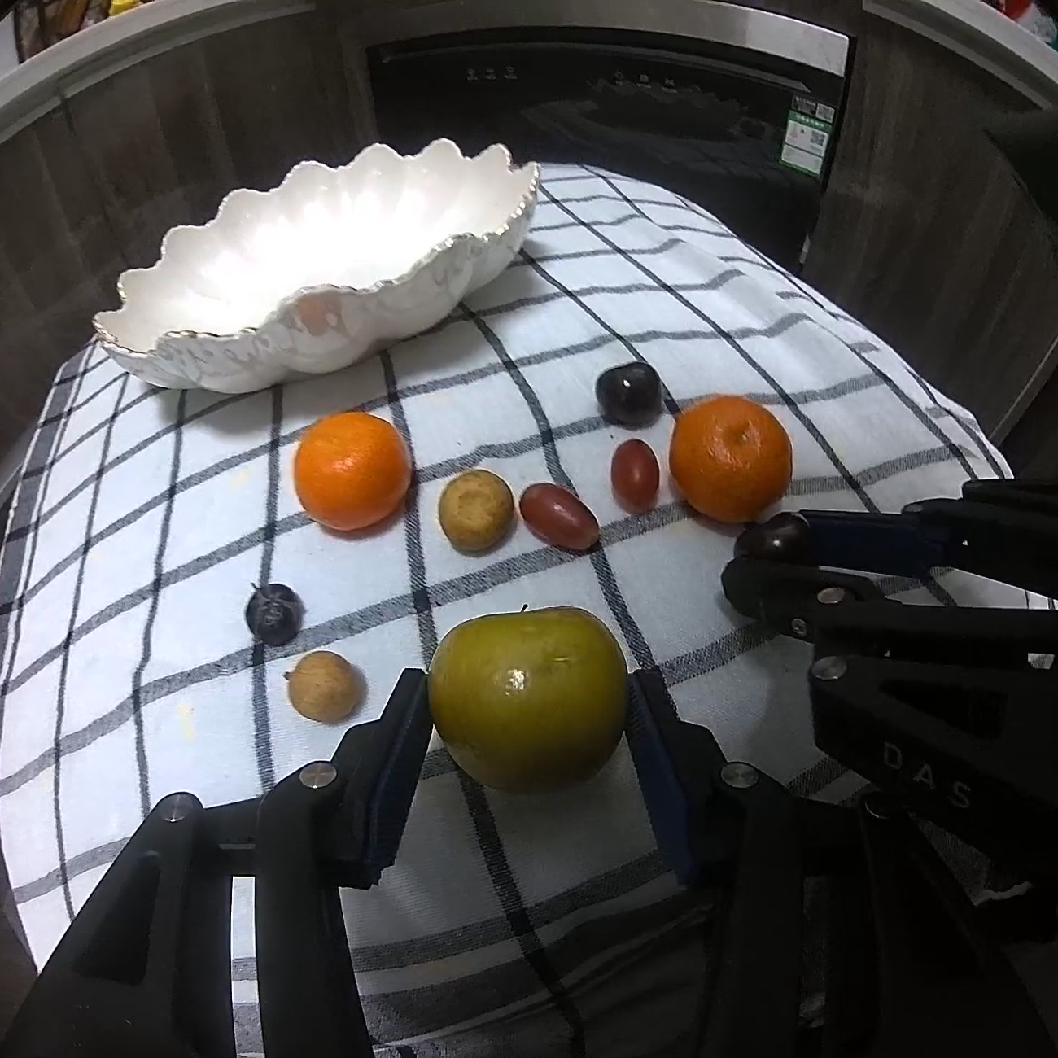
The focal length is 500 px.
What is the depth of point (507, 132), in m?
0.46
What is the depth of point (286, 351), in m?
0.18
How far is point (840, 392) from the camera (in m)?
0.21
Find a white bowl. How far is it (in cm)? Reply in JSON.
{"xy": [304, 277], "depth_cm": 29.5}
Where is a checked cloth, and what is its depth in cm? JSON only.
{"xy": [526, 924], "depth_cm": 11.1}
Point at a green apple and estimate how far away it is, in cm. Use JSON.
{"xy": [526, 692], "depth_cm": 9.7}
